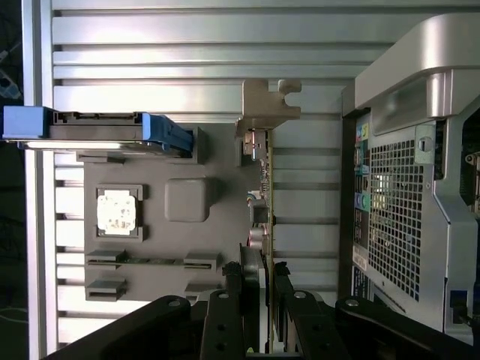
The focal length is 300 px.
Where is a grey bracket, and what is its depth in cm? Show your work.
Pixel: (103, 289)
Endpoints: (106, 279), (106, 301)
Size in the image = 301 - 279 = 22 px
True size ≈ 2.5 cm
Depth = focal length · true size / size in the image = 300 · 2.5 / 22 = 34.1 cm
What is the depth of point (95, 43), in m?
0.345
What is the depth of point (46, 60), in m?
0.346
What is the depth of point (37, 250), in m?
0.354
